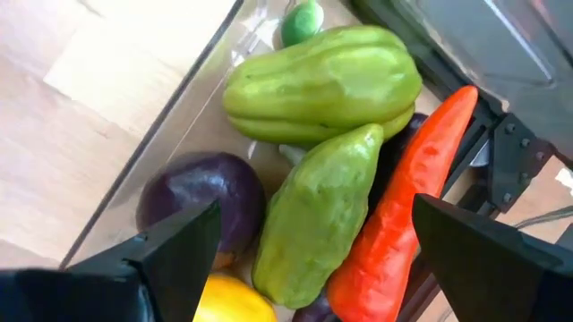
Question: which direction should the robot hand go, and how much, to face the carrot near (403, 215) straight on
No need to be exact.
Answer: Right by 51 millimeters, down by 23 millimeters

Question: How far sideways must you move the gripper to be aligned with the eggplant near (201, 192)? No need to be exact.
Answer: Left by 51 millimeters

Question: Determine the axial distance between the fingertips and the eggplant near (201, 192). No need to be exact.
Answer: 33 millimeters

